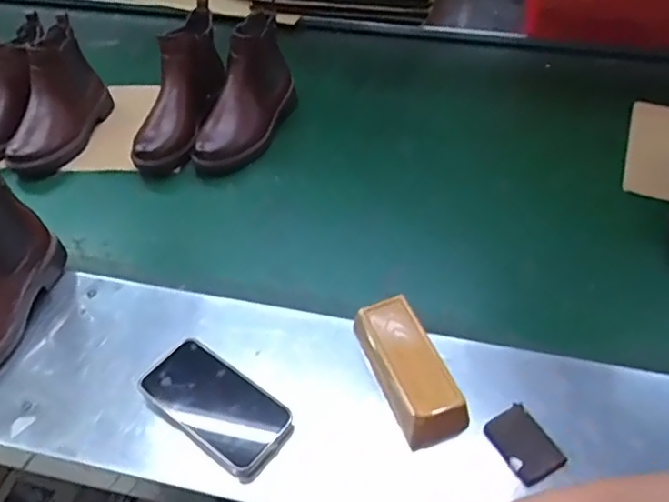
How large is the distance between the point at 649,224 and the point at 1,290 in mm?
857

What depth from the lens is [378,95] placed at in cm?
114.2

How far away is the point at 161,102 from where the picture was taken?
0.913 meters

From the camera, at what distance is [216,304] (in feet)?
2.345

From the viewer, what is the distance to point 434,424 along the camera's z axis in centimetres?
56.1

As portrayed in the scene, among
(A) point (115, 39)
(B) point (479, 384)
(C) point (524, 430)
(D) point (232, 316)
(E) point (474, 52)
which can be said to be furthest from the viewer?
(A) point (115, 39)

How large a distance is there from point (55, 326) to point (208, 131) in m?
0.351

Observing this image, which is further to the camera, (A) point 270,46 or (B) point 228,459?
(A) point 270,46

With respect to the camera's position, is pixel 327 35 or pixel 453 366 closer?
pixel 453 366

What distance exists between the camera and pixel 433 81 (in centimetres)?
112.0

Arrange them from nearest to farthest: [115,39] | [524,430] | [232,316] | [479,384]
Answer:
[524,430] < [479,384] < [232,316] < [115,39]

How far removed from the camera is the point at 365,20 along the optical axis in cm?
114.2

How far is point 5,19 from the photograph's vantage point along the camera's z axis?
1.125m

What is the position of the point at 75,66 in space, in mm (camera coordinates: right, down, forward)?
(-427, -304, 984)

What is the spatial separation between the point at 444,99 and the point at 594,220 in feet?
1.326

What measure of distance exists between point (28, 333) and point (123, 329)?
0.109 m

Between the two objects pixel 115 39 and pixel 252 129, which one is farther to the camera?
pixel 115 39

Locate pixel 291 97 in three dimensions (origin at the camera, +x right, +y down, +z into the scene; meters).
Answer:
(-0.074, -0.264, 1.015)

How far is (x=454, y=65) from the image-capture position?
1098 mm

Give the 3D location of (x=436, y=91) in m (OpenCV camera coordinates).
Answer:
(0.198, -0.308, 1.125)

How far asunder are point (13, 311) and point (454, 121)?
827 millimetres

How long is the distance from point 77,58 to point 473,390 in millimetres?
827

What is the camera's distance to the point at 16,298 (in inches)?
27.62
